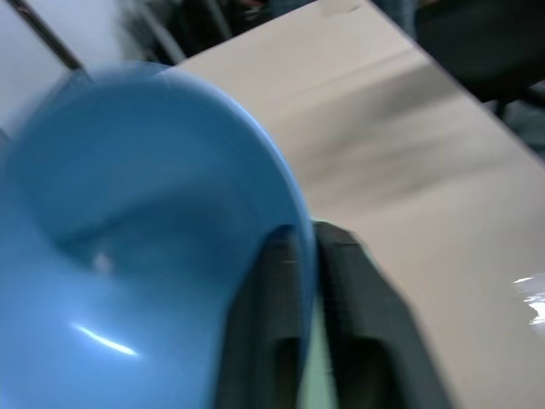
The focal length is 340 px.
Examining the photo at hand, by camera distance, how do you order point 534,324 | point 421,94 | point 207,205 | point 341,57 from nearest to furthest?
1. point 207,205
2. point 534,324
3. point 421,94
4. point 341,57

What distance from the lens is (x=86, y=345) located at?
139mm

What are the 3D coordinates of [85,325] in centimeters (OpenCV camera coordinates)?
(-8.0, 5.1, 14.2)

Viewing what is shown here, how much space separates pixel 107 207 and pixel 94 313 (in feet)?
0.155

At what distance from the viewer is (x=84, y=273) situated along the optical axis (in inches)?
5.81

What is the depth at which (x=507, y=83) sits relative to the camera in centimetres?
84.1

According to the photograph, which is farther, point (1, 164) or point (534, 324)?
point (534, 324)

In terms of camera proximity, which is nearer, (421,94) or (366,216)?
(366,216)

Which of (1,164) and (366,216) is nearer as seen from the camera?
(1,164)

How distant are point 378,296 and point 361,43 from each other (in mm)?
471

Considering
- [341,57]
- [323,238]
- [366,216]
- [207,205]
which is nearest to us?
[323,238]

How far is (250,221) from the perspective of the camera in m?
0.114

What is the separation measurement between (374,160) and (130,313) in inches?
10.14

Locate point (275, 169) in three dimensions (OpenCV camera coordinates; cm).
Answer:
(0.1, -0.9, 8.9)

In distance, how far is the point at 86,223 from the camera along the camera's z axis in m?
0.141

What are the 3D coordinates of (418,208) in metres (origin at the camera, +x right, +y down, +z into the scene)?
(0.120, 0.002, 0.277)

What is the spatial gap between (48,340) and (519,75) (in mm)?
1065

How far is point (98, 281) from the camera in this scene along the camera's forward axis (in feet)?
0.481

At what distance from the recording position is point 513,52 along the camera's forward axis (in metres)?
0.836

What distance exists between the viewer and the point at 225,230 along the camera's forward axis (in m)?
0.122

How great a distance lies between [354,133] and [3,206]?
30.6 centimetres

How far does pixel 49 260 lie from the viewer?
14.5 cm

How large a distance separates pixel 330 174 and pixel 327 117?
9.1 cm
